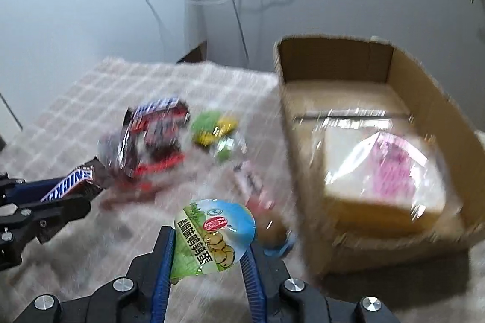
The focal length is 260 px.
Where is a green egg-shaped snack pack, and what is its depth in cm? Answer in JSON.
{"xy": [214, 231], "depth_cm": 10.6}
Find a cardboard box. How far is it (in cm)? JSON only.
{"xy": [323, 73], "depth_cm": 29.4}
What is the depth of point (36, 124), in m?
0.367
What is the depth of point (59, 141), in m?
0.318
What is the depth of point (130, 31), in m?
0.528
